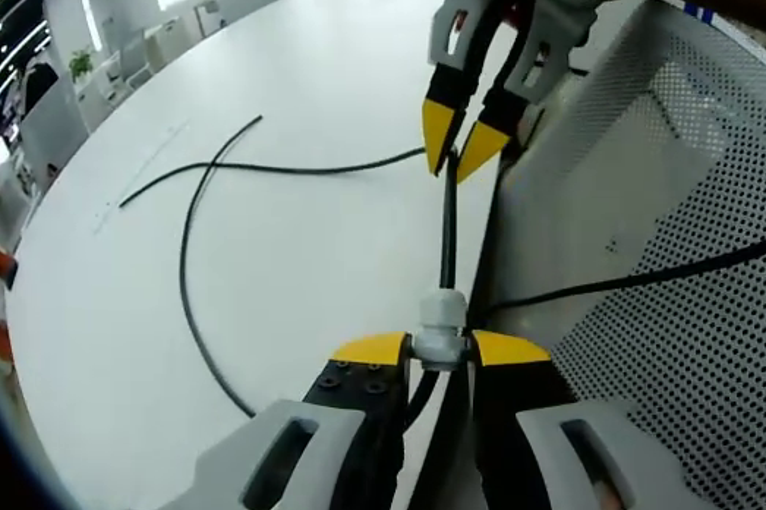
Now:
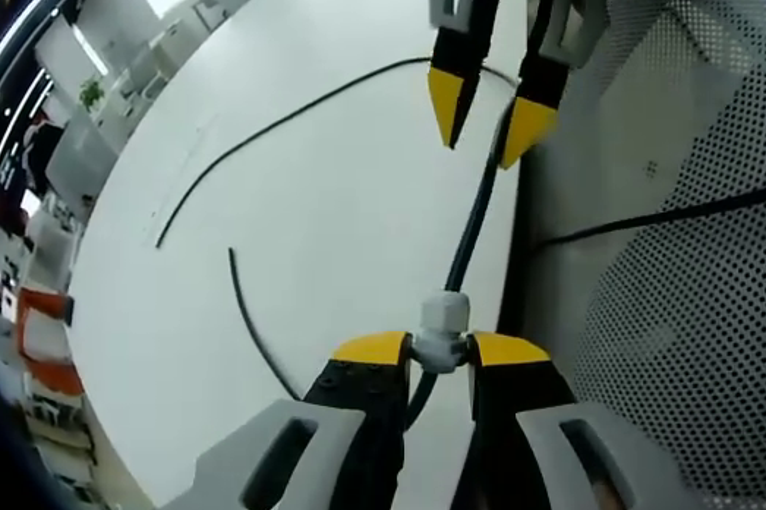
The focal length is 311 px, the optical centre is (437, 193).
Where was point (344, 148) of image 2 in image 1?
[315, 176]
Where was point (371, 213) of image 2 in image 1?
[332, 245]
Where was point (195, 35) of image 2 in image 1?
[189, 37]
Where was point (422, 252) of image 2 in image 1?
[381, 292]
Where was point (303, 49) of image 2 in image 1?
[291, 72]
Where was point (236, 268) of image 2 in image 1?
[184, 276]
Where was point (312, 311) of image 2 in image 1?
[257, 336]
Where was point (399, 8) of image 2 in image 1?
[391, 50]
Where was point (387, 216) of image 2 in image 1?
[349, 250]
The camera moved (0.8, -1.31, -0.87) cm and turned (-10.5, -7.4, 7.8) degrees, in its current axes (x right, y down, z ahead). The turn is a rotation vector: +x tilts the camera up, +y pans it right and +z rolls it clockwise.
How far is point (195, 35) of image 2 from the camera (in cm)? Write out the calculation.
Same point in image 1: (189, 37)
Lens distortion: too large to triangulate
Depth by eye ≈ 212.1 cm
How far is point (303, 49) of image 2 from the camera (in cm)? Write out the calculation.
Same point in image 1: (291, 72)
Lens distortion: too large to triangulate
Depth by eye ≈ 53.1 cm
